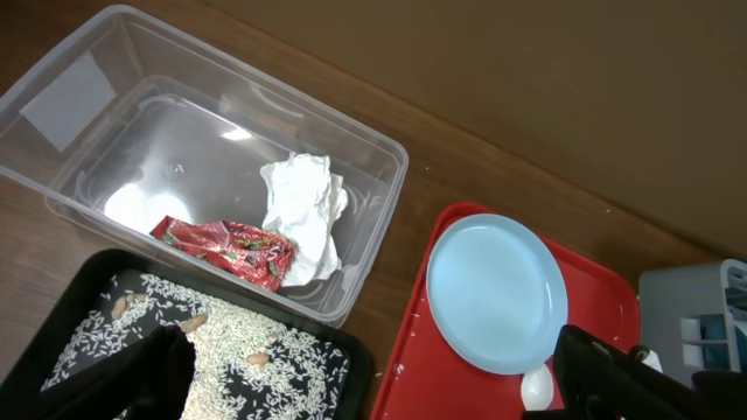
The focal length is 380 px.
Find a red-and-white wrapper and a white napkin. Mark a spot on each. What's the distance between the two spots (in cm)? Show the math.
Red-and-white wrapper: pixel (228, 246), depth ≈ 37.8 cm
White napkin: pixel (302, 210), depth ≈ 39.0 cm
Difference across the image ≈ 8.1 cm
Depth difference = 39.0 − 37.8 = 1.2 cm
Total distance = √(difference across the image² + depth difference²) = √(8.1² + 1.2²) = 8.2 cm
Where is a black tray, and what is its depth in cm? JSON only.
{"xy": [354, 355], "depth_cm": 38.8}
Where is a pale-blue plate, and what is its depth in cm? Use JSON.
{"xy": [496, 292], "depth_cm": 46.0}
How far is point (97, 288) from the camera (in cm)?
35.0
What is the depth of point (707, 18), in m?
0.325
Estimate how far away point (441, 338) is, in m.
0.425
